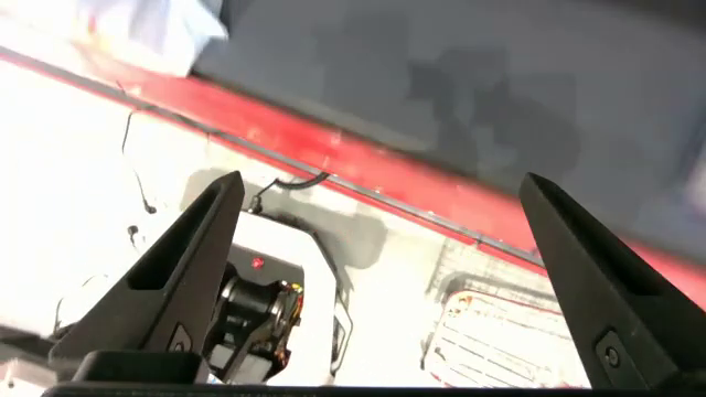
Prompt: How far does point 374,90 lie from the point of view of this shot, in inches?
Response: around 9.8 in

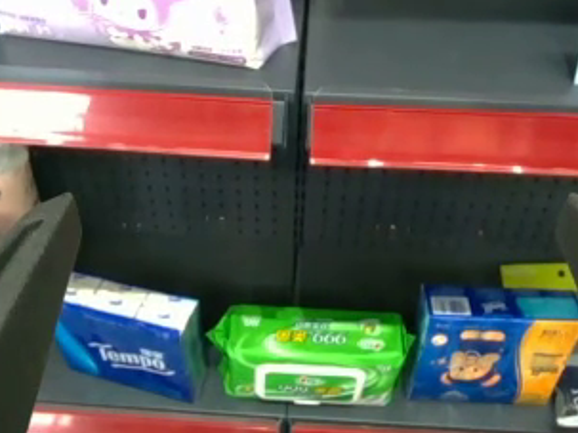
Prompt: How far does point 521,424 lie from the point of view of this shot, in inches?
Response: around 26.3 in

